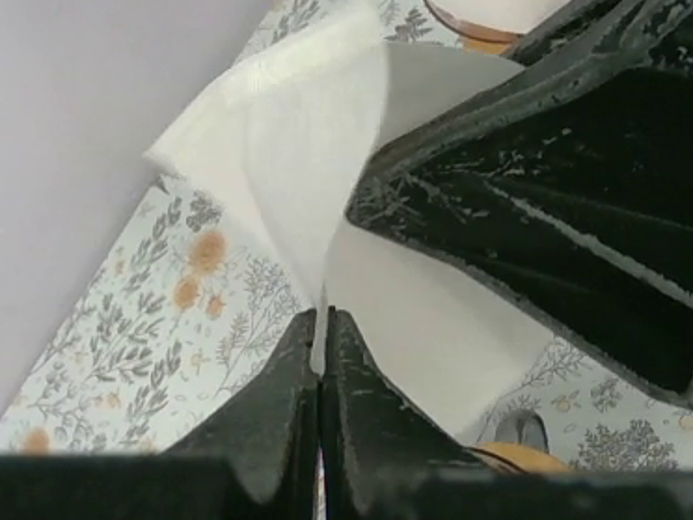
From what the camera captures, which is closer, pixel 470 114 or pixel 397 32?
pixel 470 114

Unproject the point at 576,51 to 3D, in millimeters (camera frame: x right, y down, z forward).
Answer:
(35, -32, 111)

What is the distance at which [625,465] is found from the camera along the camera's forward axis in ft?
1.461

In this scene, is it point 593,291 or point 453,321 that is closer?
point 593,291

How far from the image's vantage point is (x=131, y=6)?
63.0cm

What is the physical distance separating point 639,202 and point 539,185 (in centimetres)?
1.8

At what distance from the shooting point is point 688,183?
0.374 feet

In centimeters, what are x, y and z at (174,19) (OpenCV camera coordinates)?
(-15.9, -22.2, 66.3)

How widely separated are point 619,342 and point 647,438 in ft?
1.149

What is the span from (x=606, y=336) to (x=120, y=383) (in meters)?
0.602

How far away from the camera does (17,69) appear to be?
0.587 metres

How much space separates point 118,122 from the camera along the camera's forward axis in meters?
0.676

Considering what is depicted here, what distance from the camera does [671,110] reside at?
107mm

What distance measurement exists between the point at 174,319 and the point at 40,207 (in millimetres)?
162

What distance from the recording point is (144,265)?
2.293ft

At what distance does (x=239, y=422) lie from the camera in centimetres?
9.0

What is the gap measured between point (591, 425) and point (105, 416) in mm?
429

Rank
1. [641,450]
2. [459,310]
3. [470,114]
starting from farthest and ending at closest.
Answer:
[641,450] → [459,310] → [470,114]

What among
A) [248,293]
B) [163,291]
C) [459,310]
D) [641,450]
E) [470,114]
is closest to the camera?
[470,114]

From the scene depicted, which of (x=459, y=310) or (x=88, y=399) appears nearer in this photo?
(x=459, y=310)

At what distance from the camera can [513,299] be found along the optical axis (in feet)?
0.481

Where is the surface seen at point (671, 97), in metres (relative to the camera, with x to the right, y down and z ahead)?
(0.047, -0.023, 0.105)
